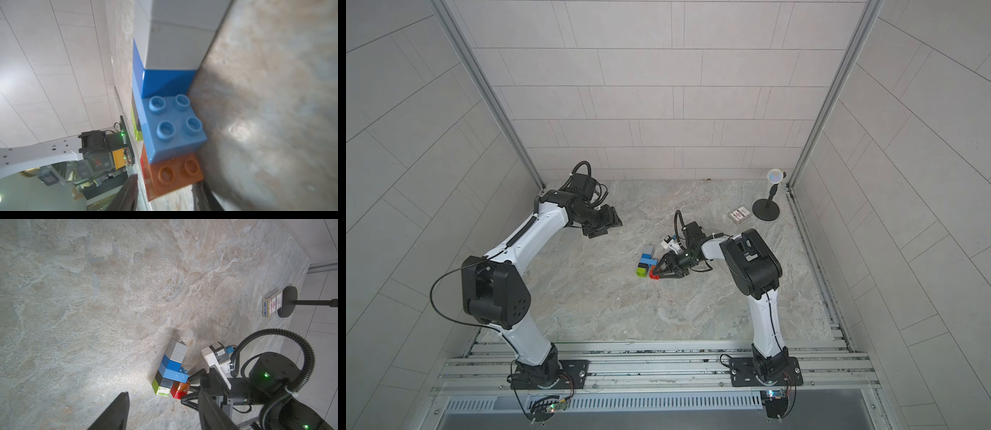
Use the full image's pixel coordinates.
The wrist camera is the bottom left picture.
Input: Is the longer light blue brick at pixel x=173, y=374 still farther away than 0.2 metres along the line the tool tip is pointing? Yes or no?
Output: No.
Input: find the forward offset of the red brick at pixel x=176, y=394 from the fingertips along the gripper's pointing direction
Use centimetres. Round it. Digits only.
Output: 11
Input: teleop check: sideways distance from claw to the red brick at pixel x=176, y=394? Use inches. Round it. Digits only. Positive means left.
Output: -1
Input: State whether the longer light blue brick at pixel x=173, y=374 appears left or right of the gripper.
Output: right
